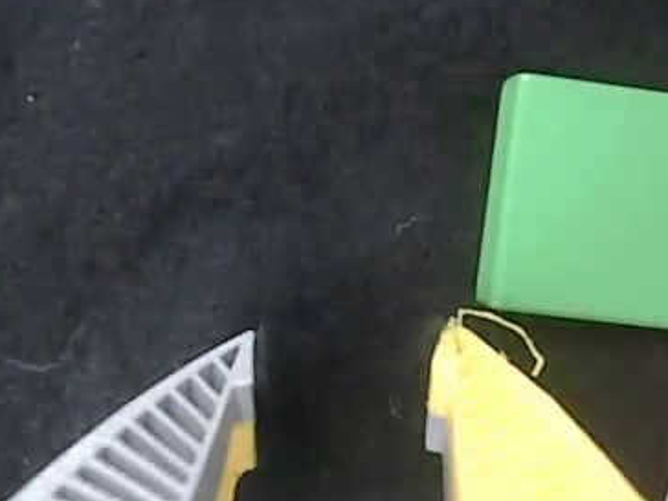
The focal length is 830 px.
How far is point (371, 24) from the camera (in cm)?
12.7
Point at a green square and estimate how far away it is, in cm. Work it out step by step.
Position in the image: (606, 195)
Opposite edges: (593, 320), (624, 87)
Size in pixels = sqrt((624 - 593)^2 + (320 - 87)^2) = 235 px
Actual size ≈ 3.4 cm
Depth = focal length * actual size / size in pixels = 830 * 3.4 / 235 = 12.0 cm
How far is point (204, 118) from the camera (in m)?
0.127
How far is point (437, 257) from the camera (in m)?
0.130
